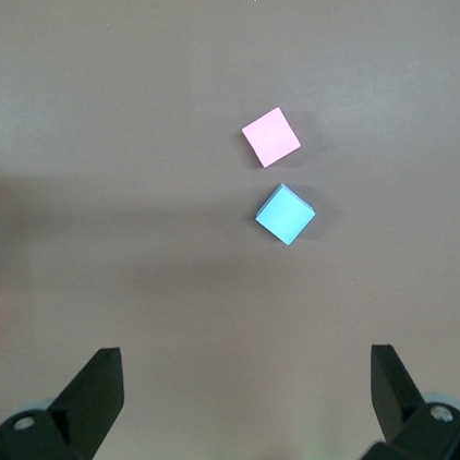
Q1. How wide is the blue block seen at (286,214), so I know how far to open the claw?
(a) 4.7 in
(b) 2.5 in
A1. b

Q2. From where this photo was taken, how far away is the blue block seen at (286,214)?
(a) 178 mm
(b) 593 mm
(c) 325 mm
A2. b

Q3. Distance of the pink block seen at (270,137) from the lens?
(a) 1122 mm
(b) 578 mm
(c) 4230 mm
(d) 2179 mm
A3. b

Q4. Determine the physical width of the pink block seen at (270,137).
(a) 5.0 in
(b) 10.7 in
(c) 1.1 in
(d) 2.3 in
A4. d

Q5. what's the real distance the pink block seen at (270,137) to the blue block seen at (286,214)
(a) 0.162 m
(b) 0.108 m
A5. b

